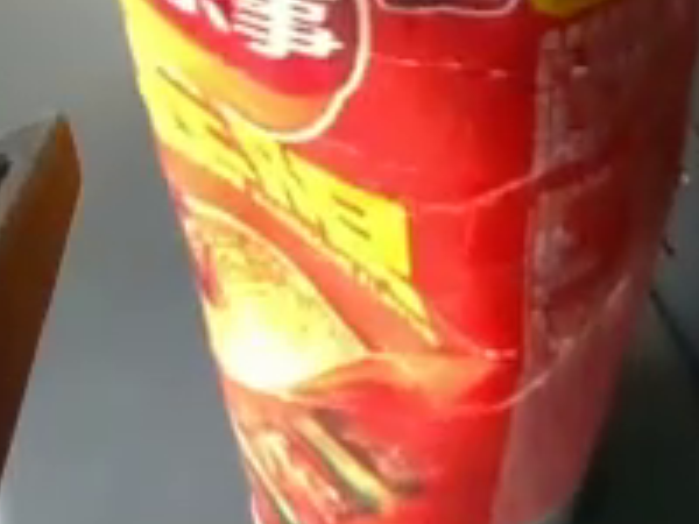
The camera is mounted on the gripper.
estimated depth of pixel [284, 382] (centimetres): 16.7
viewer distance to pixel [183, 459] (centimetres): 25.9
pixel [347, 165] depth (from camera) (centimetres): 11.6
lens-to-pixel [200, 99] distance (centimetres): 12.1
